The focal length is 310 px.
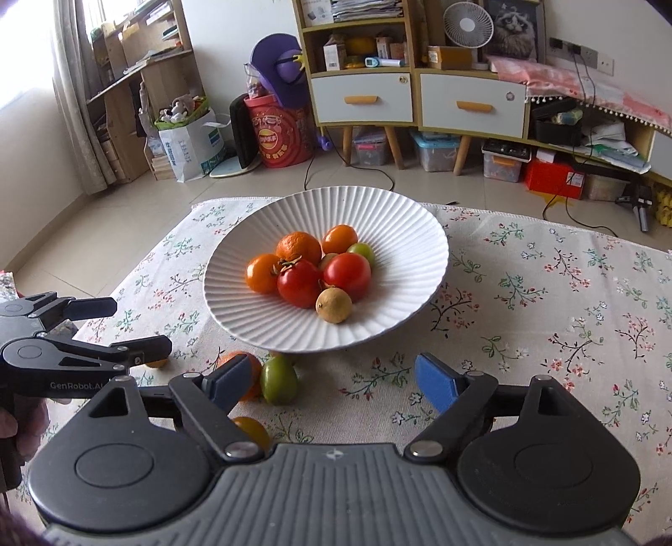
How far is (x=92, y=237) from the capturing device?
4.089 ft

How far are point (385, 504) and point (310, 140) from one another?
1424 mm

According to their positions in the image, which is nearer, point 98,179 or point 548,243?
point 548,243

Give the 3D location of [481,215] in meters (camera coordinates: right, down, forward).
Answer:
(0.167, -0.079, 0.320)

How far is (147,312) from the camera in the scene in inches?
11.81

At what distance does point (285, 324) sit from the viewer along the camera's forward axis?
22.5 centimetres

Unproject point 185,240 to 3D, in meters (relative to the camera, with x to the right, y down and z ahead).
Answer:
(-0.201, -0.061, 0.389)

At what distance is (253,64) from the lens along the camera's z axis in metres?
0.935

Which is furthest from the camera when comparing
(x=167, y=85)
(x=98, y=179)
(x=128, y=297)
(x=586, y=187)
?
(x=98, y=179)

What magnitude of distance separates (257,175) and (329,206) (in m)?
1.091

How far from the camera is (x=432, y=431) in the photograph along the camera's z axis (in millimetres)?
62

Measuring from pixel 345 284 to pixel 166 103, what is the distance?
1.667m

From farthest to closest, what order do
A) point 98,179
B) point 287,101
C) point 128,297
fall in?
point 98,179, point 287,101, point 128,297

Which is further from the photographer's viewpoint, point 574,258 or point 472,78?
point 472,78

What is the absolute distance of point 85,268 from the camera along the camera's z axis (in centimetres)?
105.0

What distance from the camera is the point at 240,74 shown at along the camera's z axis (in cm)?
124.4

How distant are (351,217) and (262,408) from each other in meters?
0.201

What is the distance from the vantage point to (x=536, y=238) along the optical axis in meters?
0.283

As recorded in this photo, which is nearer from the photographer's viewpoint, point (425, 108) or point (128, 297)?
point (128, 297)

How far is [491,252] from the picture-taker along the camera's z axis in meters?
0.281

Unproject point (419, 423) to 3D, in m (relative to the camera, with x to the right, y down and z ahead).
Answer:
(0.055, 0.087, 0.180)

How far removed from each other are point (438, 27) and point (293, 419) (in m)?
1.189
